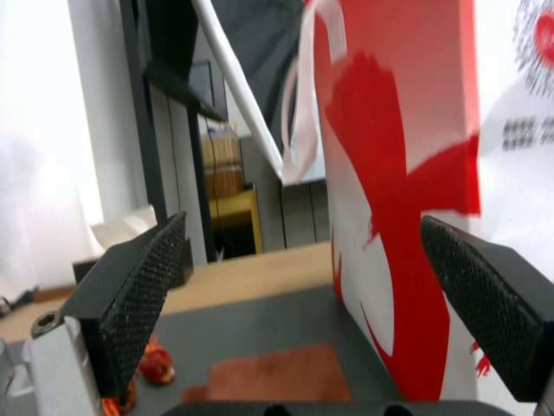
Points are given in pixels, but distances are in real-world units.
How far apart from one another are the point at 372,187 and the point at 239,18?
2.593ft

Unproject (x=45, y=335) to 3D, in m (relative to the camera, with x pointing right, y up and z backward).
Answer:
(-0.052, -0.021, -0.062)

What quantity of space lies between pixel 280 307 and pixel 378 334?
0.237 m

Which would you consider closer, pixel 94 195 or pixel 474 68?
pixel 474 68

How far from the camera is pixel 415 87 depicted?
176mm

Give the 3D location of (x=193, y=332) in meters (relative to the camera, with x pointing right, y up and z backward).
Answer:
(-0.138, -0.151, -0.455)

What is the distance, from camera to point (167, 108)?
3.719 feet

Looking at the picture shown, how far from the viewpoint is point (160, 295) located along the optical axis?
3.79 inches

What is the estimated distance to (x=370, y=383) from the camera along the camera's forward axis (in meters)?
0.291

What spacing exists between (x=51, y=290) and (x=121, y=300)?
0.885 m

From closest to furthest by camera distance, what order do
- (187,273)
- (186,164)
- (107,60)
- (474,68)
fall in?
(474,68), (187,273), (107,60), (186,164)

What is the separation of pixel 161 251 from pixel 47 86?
90.7 centimetres

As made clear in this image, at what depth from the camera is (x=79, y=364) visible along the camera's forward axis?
6.0 cm

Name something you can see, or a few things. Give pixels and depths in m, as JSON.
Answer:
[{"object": "towel", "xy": [277, 372], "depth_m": 0.285}]

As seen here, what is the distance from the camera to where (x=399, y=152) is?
0.198 meters

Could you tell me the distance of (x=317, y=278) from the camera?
584 millimetres

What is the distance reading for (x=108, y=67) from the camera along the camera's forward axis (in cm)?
86.8

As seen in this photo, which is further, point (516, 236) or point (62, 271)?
point (62, 271)
